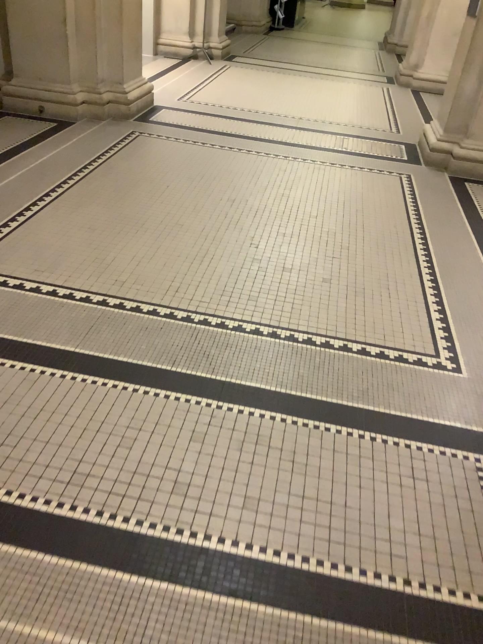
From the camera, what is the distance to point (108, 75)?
16.0 ft

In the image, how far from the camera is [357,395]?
212 centimetres

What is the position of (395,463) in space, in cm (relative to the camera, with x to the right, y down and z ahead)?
(52, 50, 181)

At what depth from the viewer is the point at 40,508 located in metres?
1.54

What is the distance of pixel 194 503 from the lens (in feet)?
5.28

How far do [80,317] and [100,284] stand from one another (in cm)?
29

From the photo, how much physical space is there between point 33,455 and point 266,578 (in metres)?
0.82

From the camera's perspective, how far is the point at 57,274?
2.62 meters

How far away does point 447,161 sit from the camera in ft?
15.3

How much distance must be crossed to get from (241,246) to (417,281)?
1.00 metres

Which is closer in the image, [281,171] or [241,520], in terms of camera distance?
[241,520]

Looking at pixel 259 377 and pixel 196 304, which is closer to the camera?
pixel 259 377

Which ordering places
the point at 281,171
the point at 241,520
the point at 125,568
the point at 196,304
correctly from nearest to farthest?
the point at 125,568
the point at 241,520
the point at 196,304
the point at 281,171

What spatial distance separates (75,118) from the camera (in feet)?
16.2

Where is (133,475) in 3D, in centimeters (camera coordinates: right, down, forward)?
(-34, 50, 167)

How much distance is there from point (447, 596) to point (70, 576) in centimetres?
100

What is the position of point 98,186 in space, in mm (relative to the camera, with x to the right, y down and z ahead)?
(-962, -871, 3609)

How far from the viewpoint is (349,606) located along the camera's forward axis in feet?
4.66

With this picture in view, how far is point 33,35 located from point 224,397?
4.08 m

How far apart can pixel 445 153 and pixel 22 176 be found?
3.47 meters

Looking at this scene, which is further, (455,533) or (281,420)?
(281,420)

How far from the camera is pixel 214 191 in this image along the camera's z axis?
12.3ft

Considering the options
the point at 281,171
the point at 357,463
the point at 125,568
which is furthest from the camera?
the point at 281,171
